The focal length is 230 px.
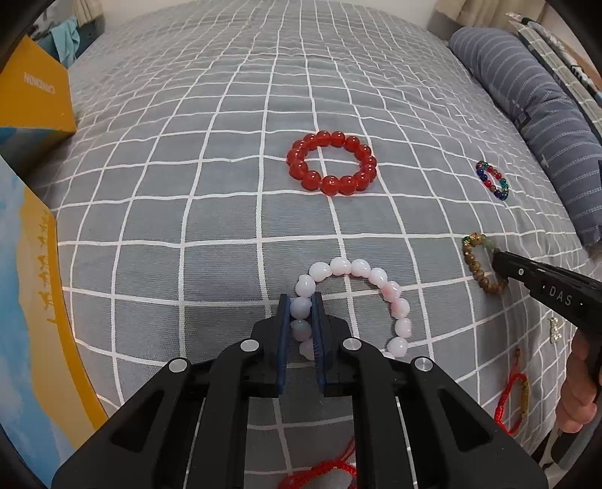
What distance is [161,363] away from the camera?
10.1 cm

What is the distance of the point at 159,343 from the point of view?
0.346ft

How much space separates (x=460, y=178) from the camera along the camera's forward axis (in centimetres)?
19.6

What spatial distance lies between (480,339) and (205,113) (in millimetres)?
318

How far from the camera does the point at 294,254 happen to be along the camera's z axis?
0.14 meters

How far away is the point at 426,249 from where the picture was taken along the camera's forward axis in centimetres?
14.9

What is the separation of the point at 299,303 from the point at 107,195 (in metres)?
0.17

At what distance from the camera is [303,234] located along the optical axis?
142 mm

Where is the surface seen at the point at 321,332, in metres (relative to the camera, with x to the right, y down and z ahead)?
(0.008, 0.032, 0.084)

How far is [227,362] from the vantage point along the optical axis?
6.4 cm

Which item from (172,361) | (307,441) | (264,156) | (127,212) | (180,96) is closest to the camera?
(172,361)

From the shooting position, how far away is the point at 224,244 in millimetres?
134

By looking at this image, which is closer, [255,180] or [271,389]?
[271,389]

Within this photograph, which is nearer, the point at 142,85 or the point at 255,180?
the point at 255,180

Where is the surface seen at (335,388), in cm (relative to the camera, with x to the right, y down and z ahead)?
(1.1, 4.4, 6.2)

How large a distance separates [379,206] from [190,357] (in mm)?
158

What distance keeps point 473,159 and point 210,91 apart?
0.34 metres

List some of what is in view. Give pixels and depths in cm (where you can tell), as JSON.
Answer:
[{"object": "striped pillow", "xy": [534, 113]}, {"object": "red bead bracelet", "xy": [331, 163]}, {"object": "grey checked bedspread", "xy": [211, 211], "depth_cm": 14.3}, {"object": "pale pink bead bracelet", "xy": [371, 277]}, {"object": "yellow box", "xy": [34, 94]}, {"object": "blue-and-yellow box", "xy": [30, 301]}]
